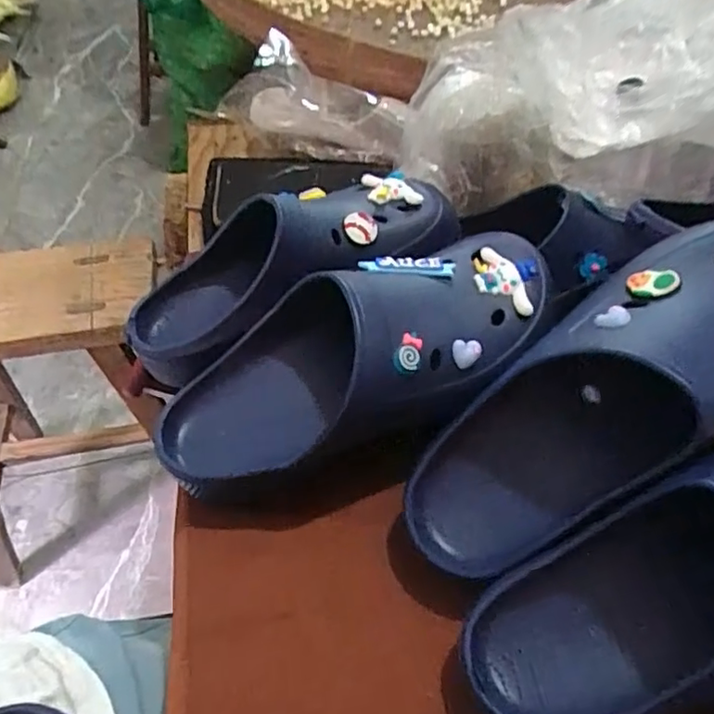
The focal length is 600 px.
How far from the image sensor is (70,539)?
3.574 feet

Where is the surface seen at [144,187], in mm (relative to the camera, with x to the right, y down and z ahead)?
(-696, -554, 1977)

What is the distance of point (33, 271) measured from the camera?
0.77m

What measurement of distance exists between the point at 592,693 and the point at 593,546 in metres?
0.07

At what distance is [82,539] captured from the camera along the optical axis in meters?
1.08

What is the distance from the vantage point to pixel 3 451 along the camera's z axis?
1.00 m

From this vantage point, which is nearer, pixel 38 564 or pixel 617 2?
pixel 617 2

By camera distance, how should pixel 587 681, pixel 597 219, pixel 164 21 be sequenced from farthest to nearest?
pixel 164 21
pixel 597 219
pixel 587 681

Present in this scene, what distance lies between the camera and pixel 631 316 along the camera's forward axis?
0.34 metres

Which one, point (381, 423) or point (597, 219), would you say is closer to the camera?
point (381, 423)

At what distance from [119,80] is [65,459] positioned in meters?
2.04

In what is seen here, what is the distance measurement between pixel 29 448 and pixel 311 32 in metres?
0.78

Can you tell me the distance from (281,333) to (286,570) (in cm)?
16.0

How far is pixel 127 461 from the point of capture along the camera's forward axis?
45.60 inches

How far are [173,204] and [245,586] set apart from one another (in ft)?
1.52

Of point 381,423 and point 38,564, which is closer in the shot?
point 381,423

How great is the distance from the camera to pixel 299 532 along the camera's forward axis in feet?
1.32

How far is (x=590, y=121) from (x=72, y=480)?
3.493ft

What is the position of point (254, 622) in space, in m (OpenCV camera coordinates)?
(-0.065, 0.170, 0.385)

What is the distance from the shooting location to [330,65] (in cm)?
65.1

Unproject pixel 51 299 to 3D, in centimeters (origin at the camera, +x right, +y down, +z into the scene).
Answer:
(-37.4, -7.1, 73.8)

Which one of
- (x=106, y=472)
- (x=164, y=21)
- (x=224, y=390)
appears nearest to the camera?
(x=224, y=390)

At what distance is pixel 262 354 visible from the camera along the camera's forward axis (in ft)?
1.42
